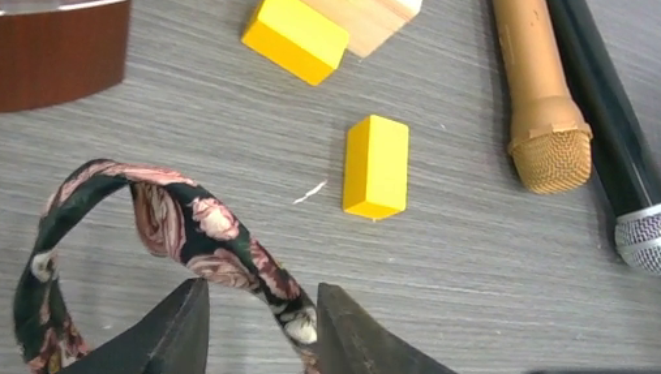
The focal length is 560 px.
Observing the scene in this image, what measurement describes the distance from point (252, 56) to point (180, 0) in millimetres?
48

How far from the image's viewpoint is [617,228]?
1.380ft

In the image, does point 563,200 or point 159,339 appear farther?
point 563,200

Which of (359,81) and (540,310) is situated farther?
(540,310)

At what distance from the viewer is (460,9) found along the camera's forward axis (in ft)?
1.360

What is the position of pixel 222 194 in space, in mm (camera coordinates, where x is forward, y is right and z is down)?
(282, -55, 4)

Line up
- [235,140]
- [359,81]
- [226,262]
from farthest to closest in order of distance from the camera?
[359,81]
[235,140]
[226,262]

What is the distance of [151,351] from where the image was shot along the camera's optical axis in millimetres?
91

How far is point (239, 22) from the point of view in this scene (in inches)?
12.41

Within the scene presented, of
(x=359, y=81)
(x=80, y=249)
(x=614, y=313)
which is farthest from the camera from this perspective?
(x=614, y=313)

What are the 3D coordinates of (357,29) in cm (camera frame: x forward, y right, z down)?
(33.0, 1.4, -8.9)

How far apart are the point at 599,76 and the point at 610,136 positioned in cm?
4.3

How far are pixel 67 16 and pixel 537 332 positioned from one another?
0.324 m

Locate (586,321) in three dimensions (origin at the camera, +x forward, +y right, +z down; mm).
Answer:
(395, 172, 92)

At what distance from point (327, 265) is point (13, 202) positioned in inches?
6.19

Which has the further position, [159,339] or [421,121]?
[421,121]

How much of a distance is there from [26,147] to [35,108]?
0.061ft

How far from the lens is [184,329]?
108 millimetres

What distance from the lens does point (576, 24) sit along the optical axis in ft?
1.384

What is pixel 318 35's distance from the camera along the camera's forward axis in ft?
1.012

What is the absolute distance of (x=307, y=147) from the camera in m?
0.316

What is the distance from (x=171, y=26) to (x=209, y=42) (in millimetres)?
21

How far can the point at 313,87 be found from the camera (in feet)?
1.081
